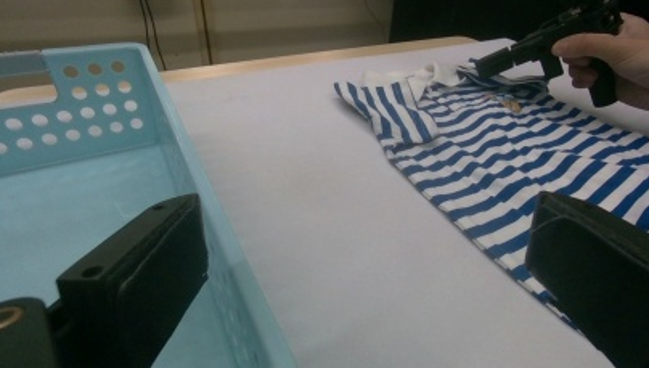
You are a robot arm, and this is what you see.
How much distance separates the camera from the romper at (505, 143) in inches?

The depth is 13.1 in.

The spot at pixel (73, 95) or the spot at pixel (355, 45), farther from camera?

The spot at pixel (355, 45) is the farther one.

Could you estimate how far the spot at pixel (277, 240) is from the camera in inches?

9.0 in from the camera.

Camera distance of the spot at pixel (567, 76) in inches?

I'd estimate 20.0 in.

